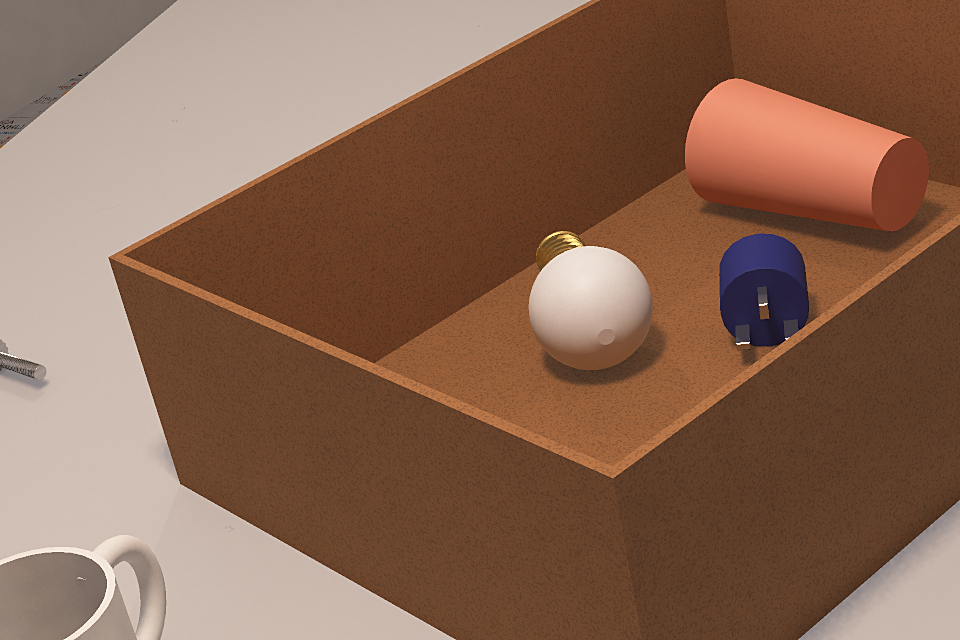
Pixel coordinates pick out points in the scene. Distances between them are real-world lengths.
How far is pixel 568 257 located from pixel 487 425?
0.231 m

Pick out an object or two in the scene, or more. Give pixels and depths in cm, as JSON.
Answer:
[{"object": "cup", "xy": [802, 159], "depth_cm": 92.7}, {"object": "bulb", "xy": [588, 303], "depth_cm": 85.0}]

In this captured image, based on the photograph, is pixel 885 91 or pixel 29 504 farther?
pixel 885 91

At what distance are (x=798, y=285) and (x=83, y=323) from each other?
1.304ft

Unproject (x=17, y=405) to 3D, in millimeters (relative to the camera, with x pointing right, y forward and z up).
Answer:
(-235, 962, -43)

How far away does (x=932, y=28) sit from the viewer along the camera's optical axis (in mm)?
939

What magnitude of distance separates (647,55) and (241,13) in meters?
0.497

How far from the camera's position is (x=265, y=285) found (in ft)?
2.851

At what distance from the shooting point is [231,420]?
0.797 m

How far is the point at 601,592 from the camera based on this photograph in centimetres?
64.2

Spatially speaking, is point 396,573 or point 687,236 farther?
point 687,236

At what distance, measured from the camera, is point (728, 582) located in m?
0.663

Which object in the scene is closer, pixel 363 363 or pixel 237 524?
pixel 363 363

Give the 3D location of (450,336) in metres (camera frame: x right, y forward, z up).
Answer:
(-0.015, 0.937, -0.008)

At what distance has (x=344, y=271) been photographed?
89.9cm

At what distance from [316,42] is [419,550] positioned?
675 mm

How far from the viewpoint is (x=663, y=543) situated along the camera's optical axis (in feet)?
2.071

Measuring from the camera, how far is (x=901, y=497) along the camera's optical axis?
726mm
